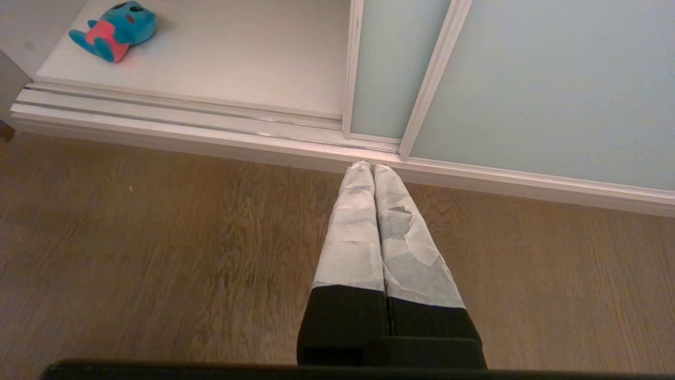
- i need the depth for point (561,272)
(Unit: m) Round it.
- 0.77 metres
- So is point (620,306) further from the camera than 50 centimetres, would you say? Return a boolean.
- true
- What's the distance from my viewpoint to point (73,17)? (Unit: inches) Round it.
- 35 inches
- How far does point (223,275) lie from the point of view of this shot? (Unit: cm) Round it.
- 72 centimetres
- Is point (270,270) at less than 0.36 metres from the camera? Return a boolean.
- false
